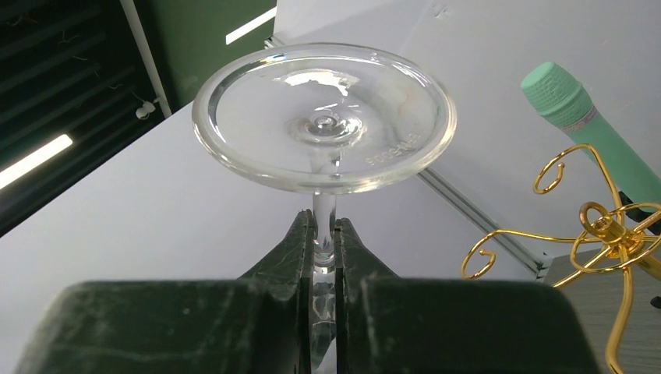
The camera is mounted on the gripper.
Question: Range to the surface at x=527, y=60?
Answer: 56cm

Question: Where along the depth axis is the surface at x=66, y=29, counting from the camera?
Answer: 159cm

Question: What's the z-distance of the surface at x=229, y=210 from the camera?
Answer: 75cm

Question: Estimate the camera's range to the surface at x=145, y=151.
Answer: 76cm

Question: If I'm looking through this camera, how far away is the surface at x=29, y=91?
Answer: 160cm

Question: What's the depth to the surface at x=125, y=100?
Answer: 202cm

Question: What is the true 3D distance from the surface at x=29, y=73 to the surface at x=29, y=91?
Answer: 12cm

